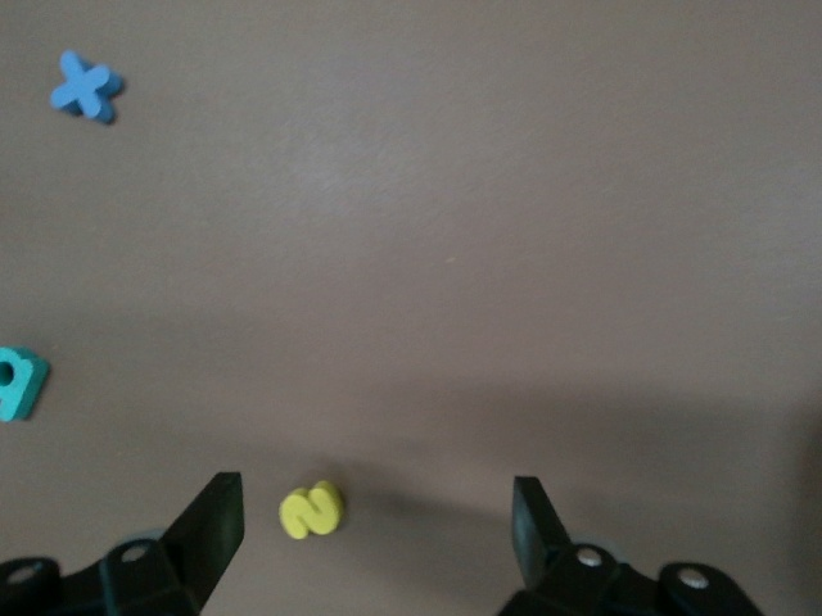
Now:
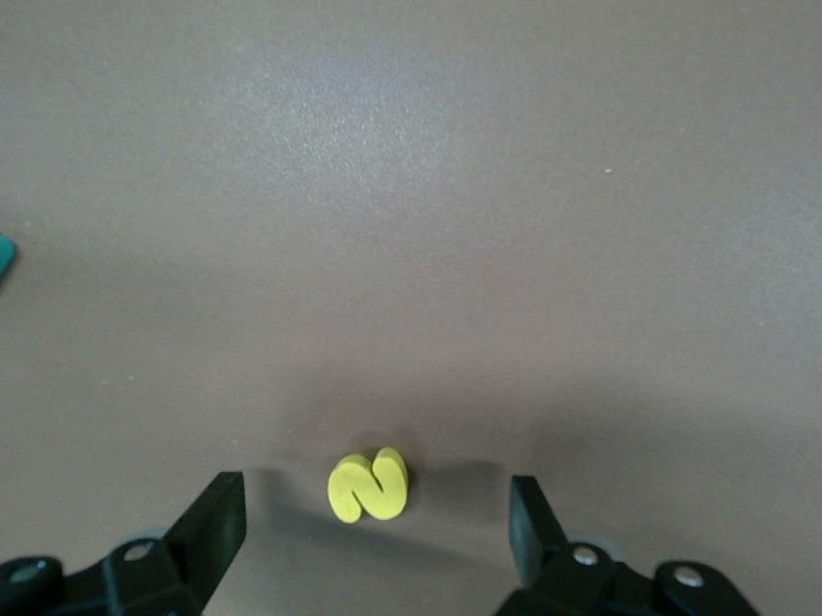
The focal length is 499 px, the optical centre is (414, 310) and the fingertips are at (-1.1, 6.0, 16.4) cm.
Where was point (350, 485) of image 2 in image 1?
[295, 511]
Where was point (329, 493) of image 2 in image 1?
[281, 517]
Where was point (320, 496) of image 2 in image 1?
[276, 519]
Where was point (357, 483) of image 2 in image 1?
[301, 509]
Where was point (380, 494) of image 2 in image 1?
[318, 516]
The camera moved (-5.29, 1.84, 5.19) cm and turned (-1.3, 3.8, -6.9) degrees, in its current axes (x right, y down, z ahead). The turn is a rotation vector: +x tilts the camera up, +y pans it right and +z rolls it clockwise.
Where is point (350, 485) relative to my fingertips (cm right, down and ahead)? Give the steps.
In image 1: (295, 511)
Lens distortion: small
With the camera's turn undone = (295, 511) rotated by (1.3, -3.8, 6.9) degrees = (238, 484)
Parallax in x = 238 - 350 = -112 px
Pixels from centre = 238 - 414 = -176 px
Depth = (focal length * move right - pixels from centre * move ahead) / parallax = (499 * (-5.29) - (-176) * 5.19) / (-112) = (-2639.71 - (-913.44)) / (-112) = -1726.27 / (-112) = 15.4 cm
Right of the camera = (x - centre x) * depth / focal length = (350 - 414) * 15.4 / 499 = -2.0 cm
Down from the camera = (y - centre y) * depth / focal length = (485 - 310) * 15.4 / 499 = 5.4 cm
From the fingertips = (right, down, depth) - fingertips = (-2.0, 5.4, 15.4) - (-1.1, 6.0, 16.4) = (-0.9, -0.6, -1.0) cm
If I closed now, would that point be between the fingertips? yes
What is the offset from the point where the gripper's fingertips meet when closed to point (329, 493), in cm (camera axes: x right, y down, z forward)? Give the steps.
In image 1: (281, 517)
Lens distortion: small
With the camera's turn undone = (281, 517) rotated by (1.3, -3.8, 6.9) degrees = (223, 489)
Parallax in x = 223 - 329 = -106 px
Pixels from centre = 223 - 414 = -191 px
Depth = (focal length * move right - pixels from centre * move ahead) / parallax = (499 * (-5.29) - (-191) * 5.19) / (-106) = (-2639.71 - (-991.29)) / (-106) = -1648.42 / (-106) = 15.6 cm
Right of the camera = (x - centre x) * depth / focal length = (329 - 414) * 15.6 / 499 = -2.7 cm
Down from the camera = (y - centre y) * depth / focal length = (493 - 310) * 15.6 / 499 = 5.7 cm
From the fingertips = (right, down, depth) - fingertips = (-2.7, 5.7, 15.6) - (-1.1, 6.0, 16.4) = (-1.6, -0.3, -0.8) cm
If I closed now, would that point be between the fingertips? yes
